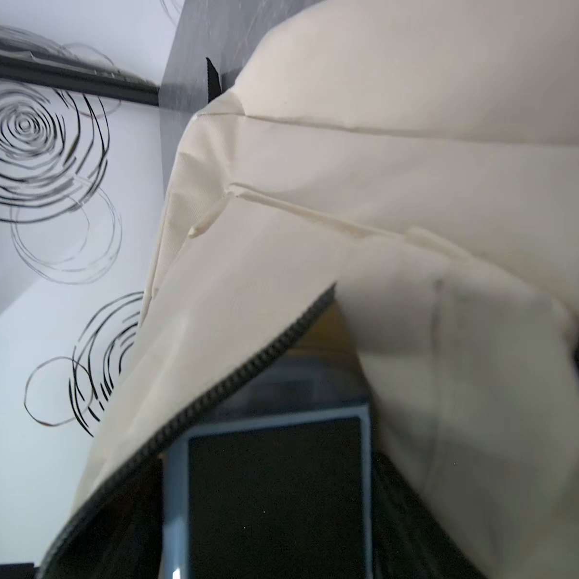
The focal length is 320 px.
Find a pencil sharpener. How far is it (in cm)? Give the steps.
Position in the image: (176, 475)
Endpoints: (163, 467), (371, 467)
Apparent size = 371 - 163 = 208 px
Physical size ≈ 4.5 cm
Depth = focal length · physical size / apparent size = 320 · 4.5 / 208 = 6.9 cm
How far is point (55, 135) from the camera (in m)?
0.633
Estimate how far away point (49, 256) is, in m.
0.627
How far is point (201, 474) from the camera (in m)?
0.066
